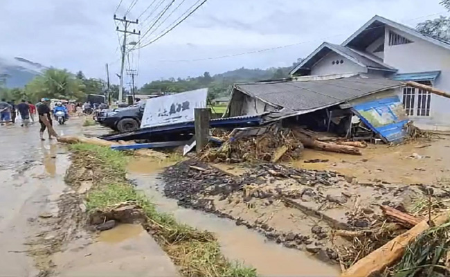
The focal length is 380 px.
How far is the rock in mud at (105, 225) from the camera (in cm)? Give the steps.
Opposite edges: (96, 229), (116, 222)
Physical size ≈ 26.2 cm
Apparent size = √((116 − 96)² + (229 − 222)²) = 21 px
Depth = focal length × physical size / apparent size = 380 × 26.2 / 21 = 474.1 cm
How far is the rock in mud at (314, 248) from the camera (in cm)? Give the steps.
Opposite edges: (305, 247), (321, 247)
Physical size ≈ 18.8 cm
Apparent size = 321 − 305 = 16 px
Depth = focal length × physical size / apparent size = 380 × 18.8 / 16 = 446.5 cm
